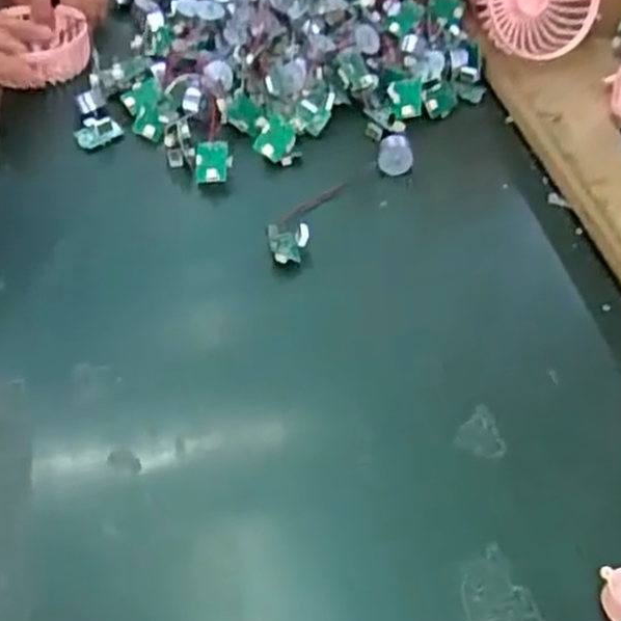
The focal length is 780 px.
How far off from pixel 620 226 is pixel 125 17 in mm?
475

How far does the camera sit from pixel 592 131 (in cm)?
52.4

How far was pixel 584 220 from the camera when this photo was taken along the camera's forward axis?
479 mm

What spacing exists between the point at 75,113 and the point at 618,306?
0.394 m

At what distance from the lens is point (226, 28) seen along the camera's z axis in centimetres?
62.0

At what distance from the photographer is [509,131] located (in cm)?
56.7

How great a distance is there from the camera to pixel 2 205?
20.35 inches

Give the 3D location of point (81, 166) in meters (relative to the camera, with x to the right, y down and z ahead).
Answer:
(-0.162, -0.102, 0.548)

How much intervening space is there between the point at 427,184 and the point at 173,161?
176 mm

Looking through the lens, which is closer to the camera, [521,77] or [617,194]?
[617,194]

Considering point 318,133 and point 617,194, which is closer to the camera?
point 617,194

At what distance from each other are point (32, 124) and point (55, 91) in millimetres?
41

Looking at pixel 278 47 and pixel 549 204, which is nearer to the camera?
pixel 549 204

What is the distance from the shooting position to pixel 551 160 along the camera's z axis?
516mm

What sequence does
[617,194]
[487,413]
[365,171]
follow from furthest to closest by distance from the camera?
[365,171], [617,194], [487,413]

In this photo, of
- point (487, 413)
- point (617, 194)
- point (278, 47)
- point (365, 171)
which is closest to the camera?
point (487, 413)

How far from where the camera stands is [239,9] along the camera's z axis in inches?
24.59

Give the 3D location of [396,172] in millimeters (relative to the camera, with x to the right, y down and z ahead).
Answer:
(58, -93, 527)

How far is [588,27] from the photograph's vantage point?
0.586 m

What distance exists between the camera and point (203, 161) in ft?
1.692

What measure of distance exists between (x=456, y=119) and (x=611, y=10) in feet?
0.472

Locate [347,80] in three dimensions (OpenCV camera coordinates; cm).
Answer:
(2.7, -16.9, 57.4)

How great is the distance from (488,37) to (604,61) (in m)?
0.089
